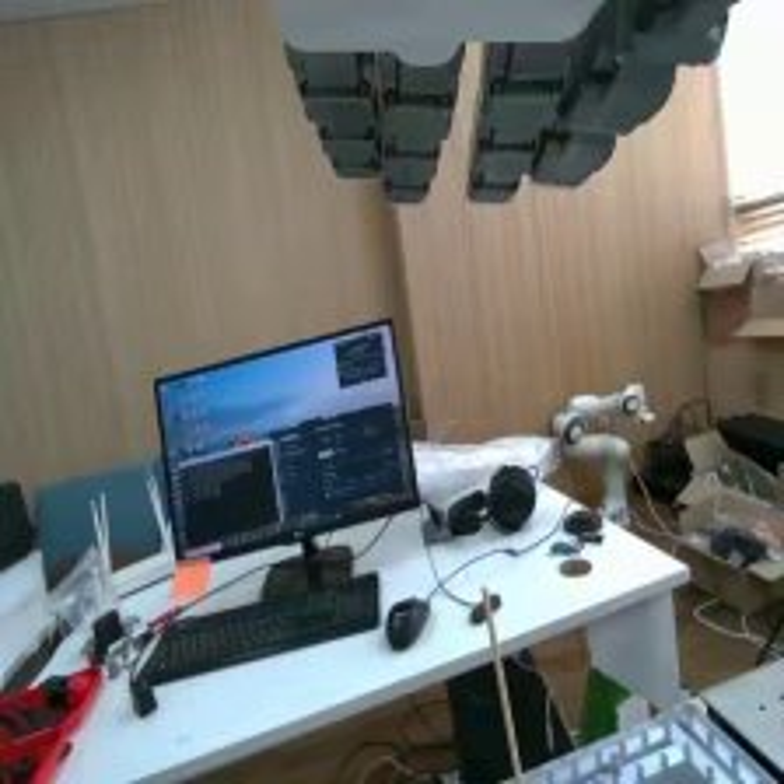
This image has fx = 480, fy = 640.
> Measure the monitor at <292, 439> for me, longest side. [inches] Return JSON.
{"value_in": 21.3}
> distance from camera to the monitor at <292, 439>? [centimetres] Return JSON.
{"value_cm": 107.5}
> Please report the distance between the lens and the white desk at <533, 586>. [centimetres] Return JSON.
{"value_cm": 87.3}
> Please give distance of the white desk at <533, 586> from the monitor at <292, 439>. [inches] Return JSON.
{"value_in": 21.9}
